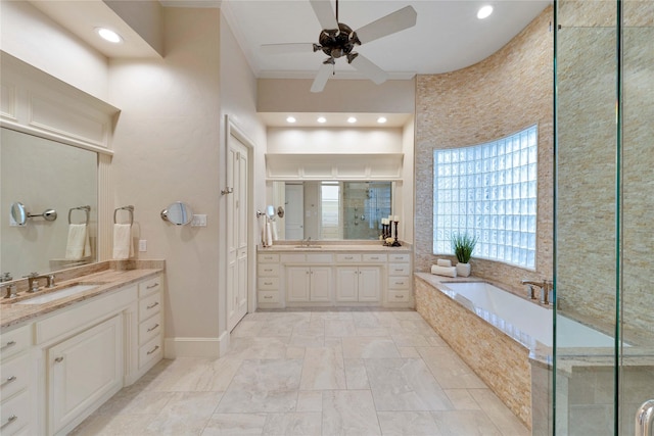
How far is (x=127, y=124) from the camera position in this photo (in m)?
2.57

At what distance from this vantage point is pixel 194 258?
258 centimetres

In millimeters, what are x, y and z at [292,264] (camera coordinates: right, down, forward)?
(-519, 713, 4070)

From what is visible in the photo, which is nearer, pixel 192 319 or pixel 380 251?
pixel 192 319

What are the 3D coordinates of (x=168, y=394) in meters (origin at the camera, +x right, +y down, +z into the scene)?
(-1.21, 1.35, 2.05)

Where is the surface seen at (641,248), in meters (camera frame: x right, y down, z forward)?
(1.82, 0.18, 1.56)

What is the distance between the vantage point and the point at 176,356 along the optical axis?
258 centimetres

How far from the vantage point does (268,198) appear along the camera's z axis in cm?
461

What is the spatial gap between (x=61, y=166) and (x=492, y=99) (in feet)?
15.0

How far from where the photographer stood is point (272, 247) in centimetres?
424

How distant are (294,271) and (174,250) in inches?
73.1

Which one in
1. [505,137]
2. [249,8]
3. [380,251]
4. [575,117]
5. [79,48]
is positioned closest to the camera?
[575,117]

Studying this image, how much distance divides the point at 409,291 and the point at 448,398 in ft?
6.81

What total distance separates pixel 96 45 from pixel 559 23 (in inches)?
143

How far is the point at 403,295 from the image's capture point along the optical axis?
4.04 m

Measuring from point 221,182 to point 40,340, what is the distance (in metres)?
1.64

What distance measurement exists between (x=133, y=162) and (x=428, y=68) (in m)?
3.85

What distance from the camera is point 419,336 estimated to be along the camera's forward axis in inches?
122

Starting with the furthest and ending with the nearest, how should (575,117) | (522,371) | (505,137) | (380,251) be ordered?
(380,251) > (505,137) > (522,371) > (575,117)

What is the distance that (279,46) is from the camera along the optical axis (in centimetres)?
210

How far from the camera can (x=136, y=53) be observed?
2.49 m

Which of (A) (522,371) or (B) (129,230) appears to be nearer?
(A) (522,371)

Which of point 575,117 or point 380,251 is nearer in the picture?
point 575,117
